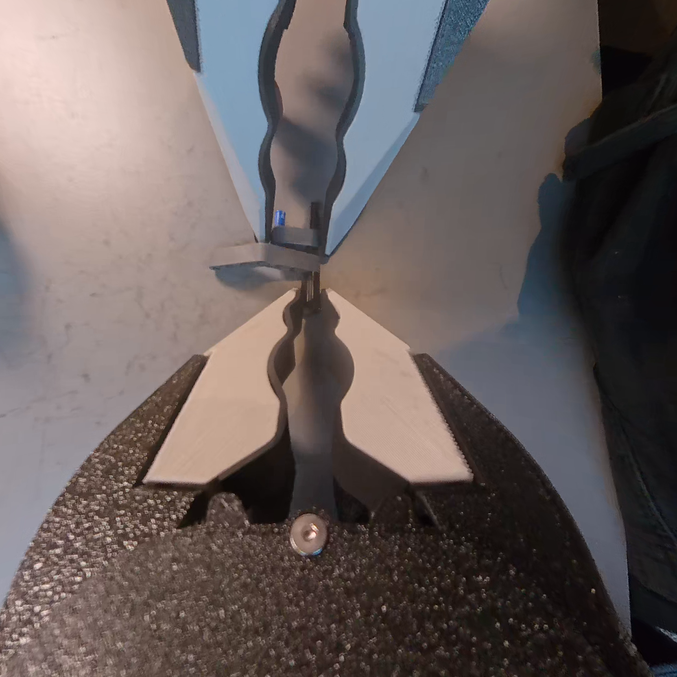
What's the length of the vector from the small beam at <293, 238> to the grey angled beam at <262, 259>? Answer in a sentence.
The distance is about 2.0cm.
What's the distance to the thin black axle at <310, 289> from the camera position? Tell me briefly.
About 15.3cm.
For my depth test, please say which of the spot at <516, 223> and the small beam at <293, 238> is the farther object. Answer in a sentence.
The spot at <516, 223> is further.
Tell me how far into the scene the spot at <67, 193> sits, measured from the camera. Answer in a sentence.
I'd estimate 14.0cm.
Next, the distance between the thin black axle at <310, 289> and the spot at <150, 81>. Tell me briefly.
~13.0cm
